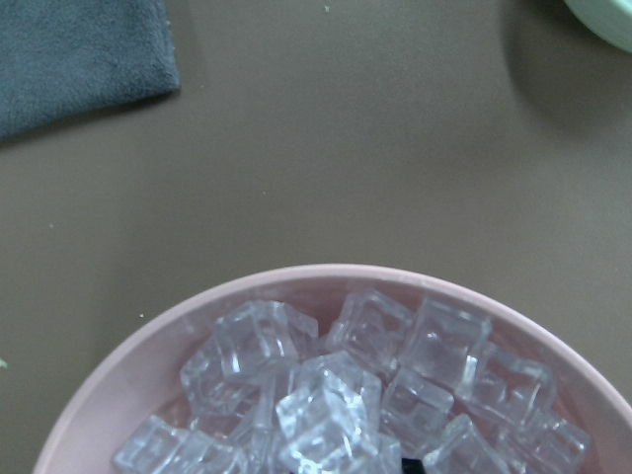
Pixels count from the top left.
How much jaw opening does the ice at (371, 328) require? (Unit: millimetres) Roughly is fine. 24
What depth would a depth sensor at the camera report for the ice at (371, 328)? (Unit: millimetres) Roughly is fine. 161
